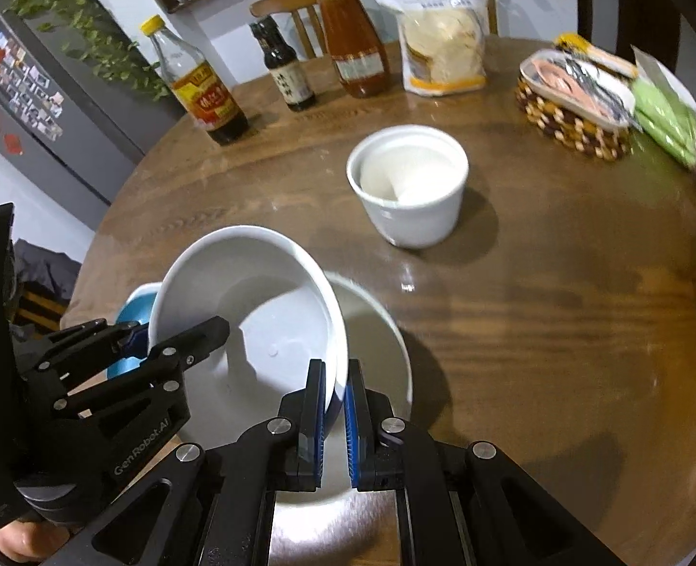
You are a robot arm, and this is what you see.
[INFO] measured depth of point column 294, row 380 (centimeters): 15.9
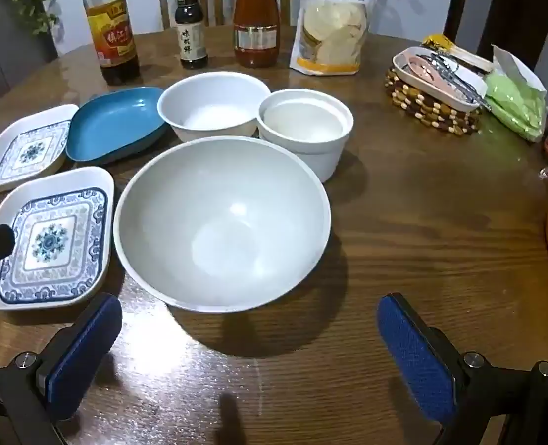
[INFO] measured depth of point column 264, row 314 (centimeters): 21.2
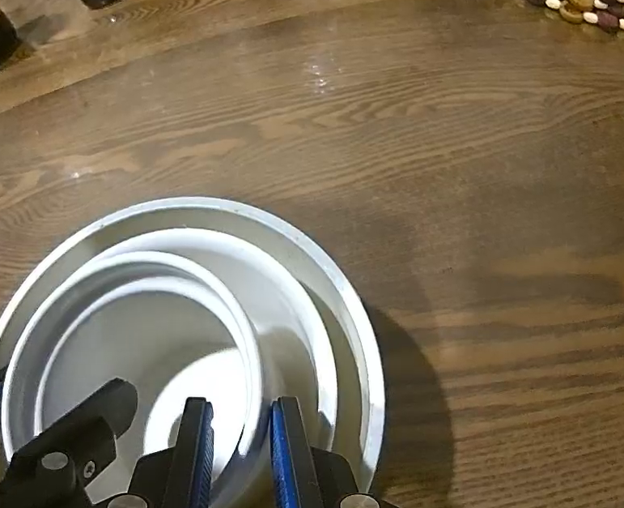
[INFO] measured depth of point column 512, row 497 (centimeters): 16.0
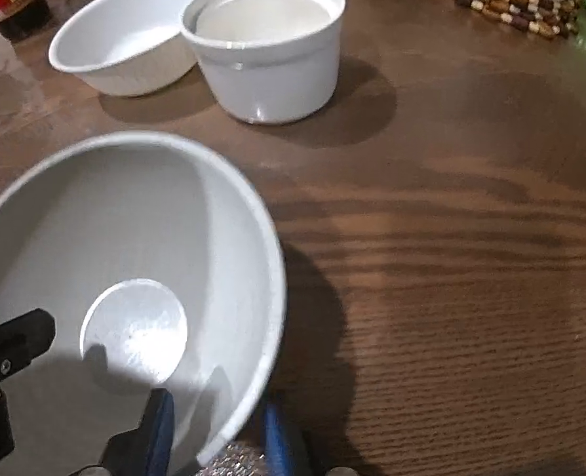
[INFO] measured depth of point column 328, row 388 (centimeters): 15.6
